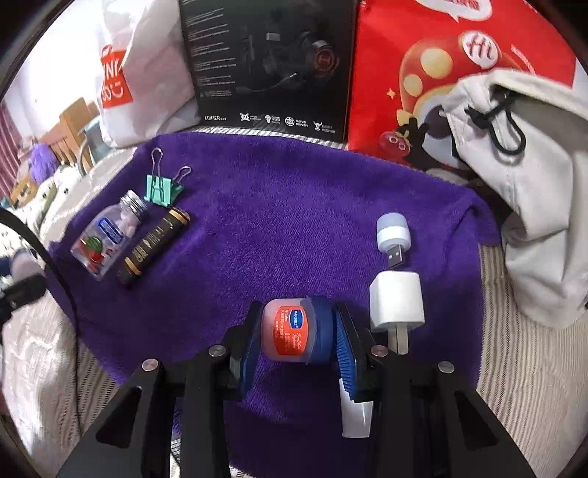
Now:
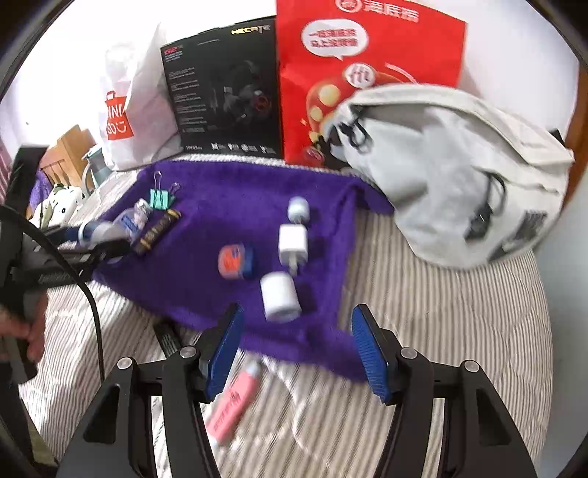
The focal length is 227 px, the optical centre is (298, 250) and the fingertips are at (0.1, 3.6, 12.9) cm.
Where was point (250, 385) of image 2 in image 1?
out of view
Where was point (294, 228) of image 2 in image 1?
[403, 278]
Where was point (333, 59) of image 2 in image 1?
[445, 17]
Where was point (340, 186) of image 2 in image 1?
[449, 200]
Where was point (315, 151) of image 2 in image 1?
[399, 138]
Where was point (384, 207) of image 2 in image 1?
[492, 238]
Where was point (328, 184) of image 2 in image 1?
[430, 192]
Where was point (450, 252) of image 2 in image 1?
[564, 317]
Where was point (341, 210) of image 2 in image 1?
[452, 239]
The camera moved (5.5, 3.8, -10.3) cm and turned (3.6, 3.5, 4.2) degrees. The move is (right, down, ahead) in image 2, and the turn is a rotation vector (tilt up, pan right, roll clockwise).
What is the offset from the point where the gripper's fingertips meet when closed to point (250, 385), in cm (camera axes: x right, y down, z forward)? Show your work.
Match in image 1: out of view, so can't triangulate
Depth ≈ 15.2 cm
Right of the camera ≈ -3.8 cm
Down from the camera ≈ 10.6 cm
Offset = (right, down, depth) - fingertips = (-3.8, 10.6, 15.2) - (0.1, 3.6, 12.9) = (-3.9, 7.0, 2.3) cm
Between the fingers? no
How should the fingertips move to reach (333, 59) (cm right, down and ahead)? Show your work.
Match in image 1: (445, 17)
Lens distortion: too large to triangulate
Depth ≈ 19.0 cm
Right of the camera ≈ 4.0 cm
Down from the camera ≈ -22.0 cm
Offset = (right, down, depth) - fingertips = (4.0, -22.0, 19.0) - (0.1, 3.6, 12.9) = (3.9, -25.6, 6.1) cm
Between the fingers? no
